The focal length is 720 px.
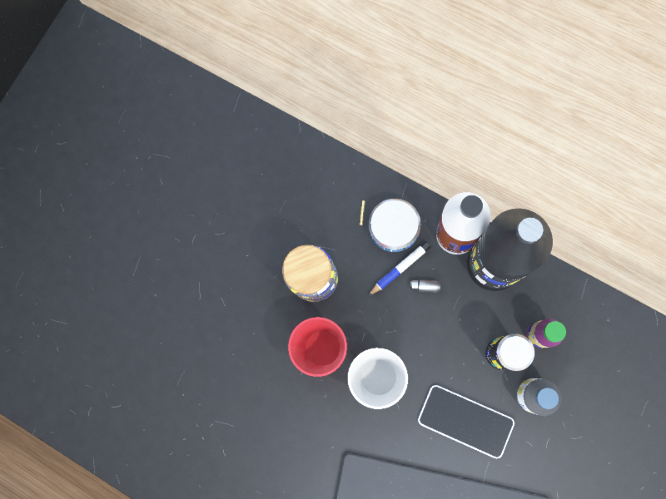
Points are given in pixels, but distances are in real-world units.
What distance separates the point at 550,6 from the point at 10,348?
5.431 ft

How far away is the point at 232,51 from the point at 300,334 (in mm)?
1206

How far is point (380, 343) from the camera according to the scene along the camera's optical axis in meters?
1.19

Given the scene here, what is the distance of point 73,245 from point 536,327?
78.3cm

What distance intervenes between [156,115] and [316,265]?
1.419 feet

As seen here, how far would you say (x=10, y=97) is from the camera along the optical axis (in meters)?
1.30

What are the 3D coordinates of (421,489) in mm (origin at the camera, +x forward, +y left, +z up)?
(1134, -139, -377)

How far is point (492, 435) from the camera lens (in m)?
1.14

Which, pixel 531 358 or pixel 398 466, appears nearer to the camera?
pixel 531 358

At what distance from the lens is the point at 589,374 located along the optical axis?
3.787 ft

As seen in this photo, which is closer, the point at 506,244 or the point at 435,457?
the point at 506,244

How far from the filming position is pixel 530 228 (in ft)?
2.91

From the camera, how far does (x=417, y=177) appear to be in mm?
1990

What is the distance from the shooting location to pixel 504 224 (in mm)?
940

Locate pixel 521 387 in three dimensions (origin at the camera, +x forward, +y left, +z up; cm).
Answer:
(112.3, -29.3, -21.5)

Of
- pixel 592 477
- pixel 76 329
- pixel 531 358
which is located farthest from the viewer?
pixel 76 329

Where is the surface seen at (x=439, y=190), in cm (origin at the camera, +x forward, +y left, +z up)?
(198.0, -29.3, 16.3)

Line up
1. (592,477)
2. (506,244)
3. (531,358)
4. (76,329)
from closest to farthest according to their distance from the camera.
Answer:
(506,244) → (531,358) → (592,477) → (76,329)

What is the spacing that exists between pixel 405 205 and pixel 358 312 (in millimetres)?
193

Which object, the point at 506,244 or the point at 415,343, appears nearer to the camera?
the point at 506,244

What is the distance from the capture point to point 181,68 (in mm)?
1289

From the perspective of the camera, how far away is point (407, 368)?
46.34 inches

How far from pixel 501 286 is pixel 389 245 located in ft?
0.62
